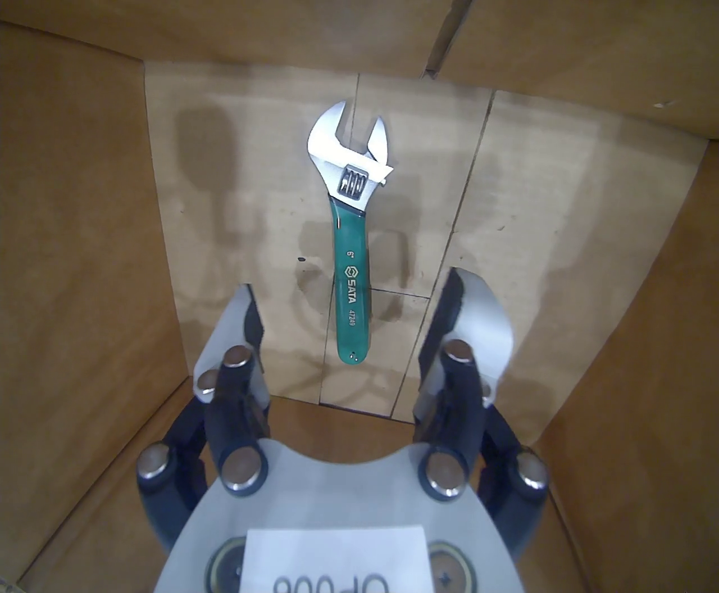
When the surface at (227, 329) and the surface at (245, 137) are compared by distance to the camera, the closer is the surface at (227, 329).
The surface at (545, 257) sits 0.145 m from the camera.
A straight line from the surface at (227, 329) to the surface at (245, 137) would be 0.108 m long.
